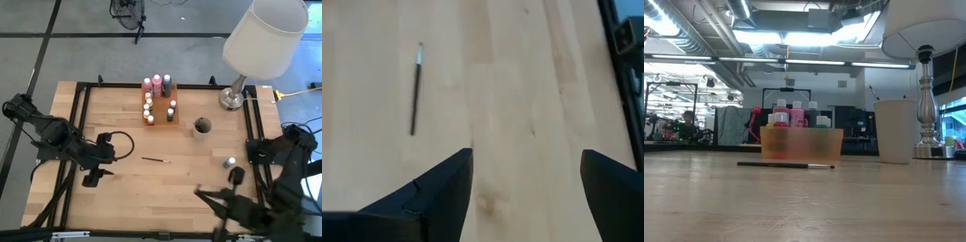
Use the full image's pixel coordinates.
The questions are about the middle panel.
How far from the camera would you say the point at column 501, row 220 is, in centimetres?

35.9 cm

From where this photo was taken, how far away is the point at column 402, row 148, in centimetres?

37.8 cm

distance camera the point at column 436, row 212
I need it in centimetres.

6.7 cm

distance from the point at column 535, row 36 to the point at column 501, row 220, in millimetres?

280 mm

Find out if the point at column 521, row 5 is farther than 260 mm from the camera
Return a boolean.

True

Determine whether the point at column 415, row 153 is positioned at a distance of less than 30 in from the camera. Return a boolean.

True

